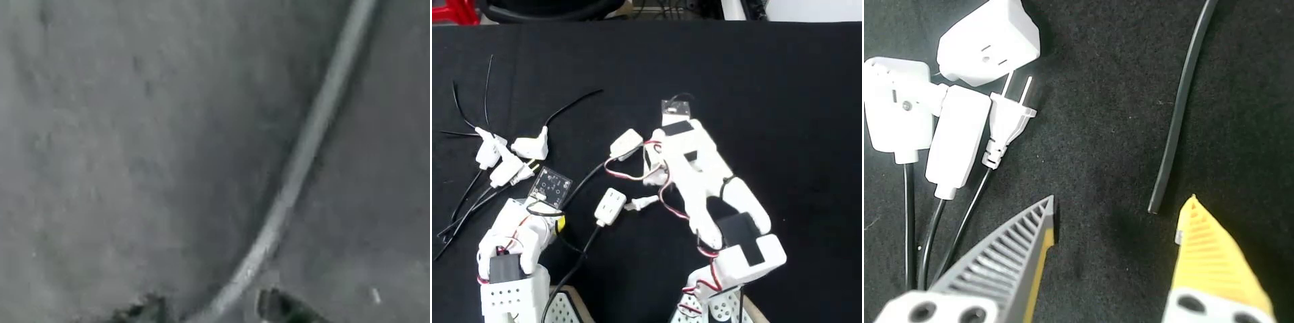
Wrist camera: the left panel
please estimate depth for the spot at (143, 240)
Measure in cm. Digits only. 12.9
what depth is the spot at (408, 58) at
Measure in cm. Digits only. 11.4
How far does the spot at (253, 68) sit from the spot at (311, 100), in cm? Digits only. 1.1
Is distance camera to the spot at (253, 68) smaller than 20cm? yes
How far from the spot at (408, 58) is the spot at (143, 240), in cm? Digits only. 5.5
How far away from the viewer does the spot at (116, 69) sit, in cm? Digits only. 11.6
